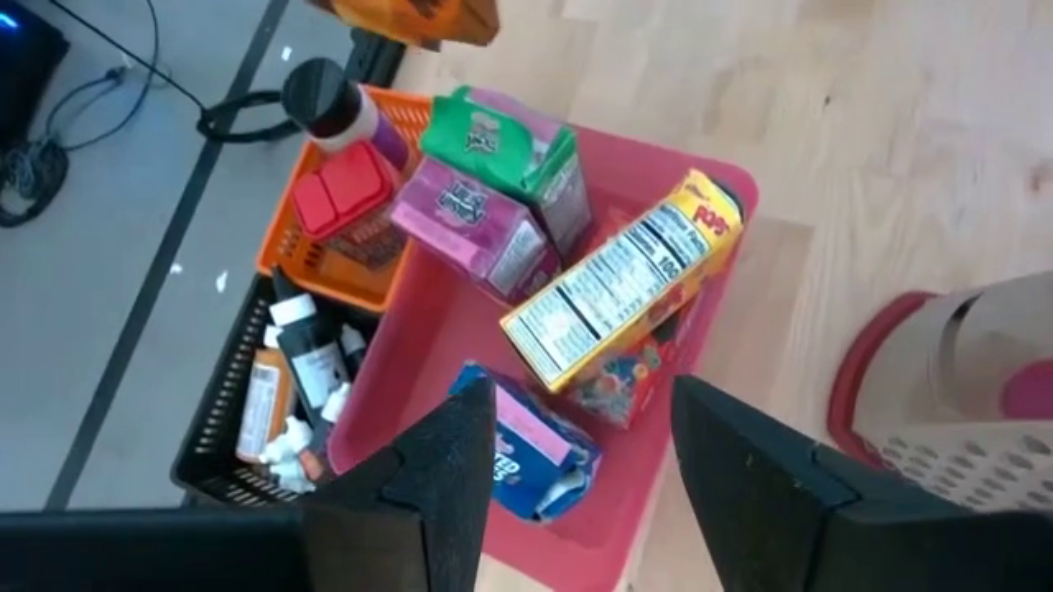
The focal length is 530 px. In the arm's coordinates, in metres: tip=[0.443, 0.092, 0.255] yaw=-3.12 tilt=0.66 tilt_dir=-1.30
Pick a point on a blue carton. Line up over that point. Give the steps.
Blue carton: at (525, 453)
Where the gripper would land: (622, 439)
Gap right in the image ≈ -0.040 m
Gap up in the image ≈ -0.009 m
Image right, in the arm's axes = (cos(yaw), sin(yaw)) = (cos(-3.12), sin(-3.12)) = (-1.000, -0.022)
Image up, in the arm's axes = (-sin(yaw), cos(yaw)) = (0.022, -1.000)
Move = gap right × image right + gap up × image up = -0.040 × (-1.000, -0.022) + (-0.009) × (0.022, -1.000) = (0.040, 0.010) m
Goal = tip + move = (0.443, 0.092) + (0.040, 0.010) = (0.483, 0.102) m
Length of the move = √(0.040² + 0.010²) = 0.041 m
Lined up to begin with (within 0.02 m)? 0.041 ≥ 0.02, so no
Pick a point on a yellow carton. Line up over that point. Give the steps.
Yellow carton: at (622, 300)
Where the gripper would land: (622, 439)
Gap right in the image ≈ 0.007 m
Gap up in the image ≈ 0.058 m
Image right, in the arm's axes = (cos(yaw), sin(yaw)) = (cos(-3.12), sin(-3.12)) = (-1.000, -0.022)
Image up, in the arm's axes = (-sin(yaw), cos(yaw)) = (0.022, -1.000)
Move = gap right × image right + gap up × image up = 0.007 × (-1.000, -0.022) + 0.058 × (0.022, -1.000) = (-0.006, -0.058) m
Goal = tip + move = (0.443, 0.092) + (-0.006, -0.058) = (0.437, 0.034) m
Length of the move = √((-0.006)² + (-0.058)²) = 0.058 m
Lined up to begin with (within 0.02 m)? 0.058 ≥ 0.02, so no
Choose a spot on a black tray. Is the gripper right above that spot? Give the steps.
Black tray: at (247, 410)
Where the gripper would land: (622, 439)
Gap right in the image ≈ -0.256 m
Gap up in the image ≈ 0.021 m
Image right, in the arm's axes = (cos(yaw), sin(yaw)) = (cos(-3.12), sin(-3.12)) = (-1.000, -0.022)
Image up, in the arm's axes = (-sin(yaw), cos(yaw)) = (0.022, -1.000)
Move = gap right × image right + gap up × image up = -0.256 × (-1.000, -0.022) + 0.021 × (0.022, -1.000) = (0.256, -0.015) m
Goal = tip + move = (0.443, 0.092) + (0.256, -0.015) = (0.699, 0.077) m
Length of the move = √(0.256² + (-0.015)²) = 0.256 m
Lined up (within 0.02 m)? 0.256 ≥ 0.02, so no
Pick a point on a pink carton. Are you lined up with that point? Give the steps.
Pink carton: at (469, 222)
Where the gripper would land: (622, 439)
Gap right in the image ≈ -0.067 m
Gap up in the image ≈ 0.102 m
Image right, in the arm's axes = (cos(yaw), sin(yaw)) = (cos(-3.12), sin(-3.12)) = (-1.000, -0.022)
Image up, in the arm's axes = (-sin(yaw), cos(yaw)) = (0.022, -1.000)
Move = gap right × image right + gap up × image up = -0.067 × (-1.000, -0.022) + 0.102 × (0.022, -1.000) = (0.069, -0.101) m
Goal = tip + move = (0.443, 0.092) + (0.069, -0.101) = (0.512, -0.009) m
Length of the move = √(0.069² + (-0.101)²) = 0.122 m
Lined up (within 0.02 m)? 0.122 ≥ 0.02, so no
